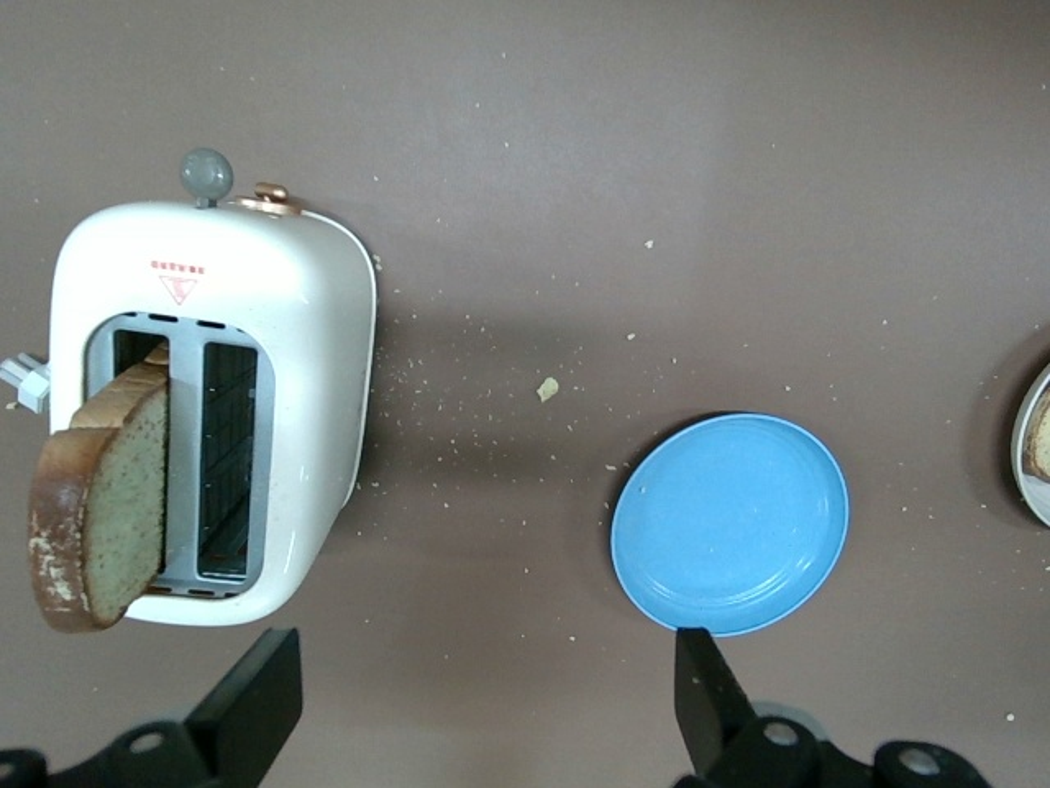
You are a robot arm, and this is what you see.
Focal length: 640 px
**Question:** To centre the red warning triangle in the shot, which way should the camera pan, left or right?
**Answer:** left

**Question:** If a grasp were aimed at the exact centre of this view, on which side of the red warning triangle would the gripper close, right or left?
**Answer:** right

